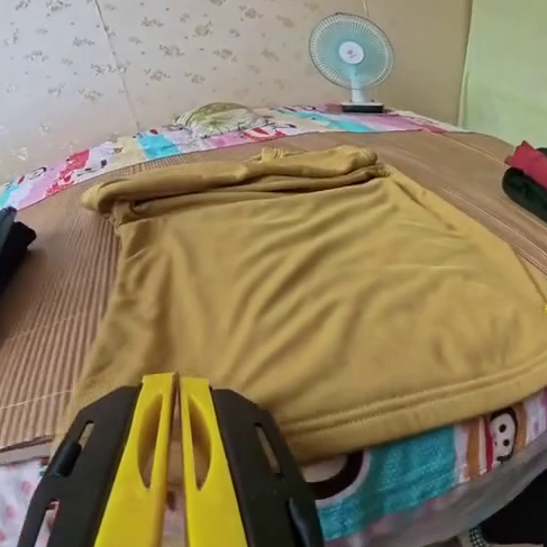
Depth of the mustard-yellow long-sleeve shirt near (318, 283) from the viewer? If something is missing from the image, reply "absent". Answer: 31.6 cm
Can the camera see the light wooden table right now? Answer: no
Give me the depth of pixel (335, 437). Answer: 18.5 cm
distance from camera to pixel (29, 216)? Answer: 71.8 cm
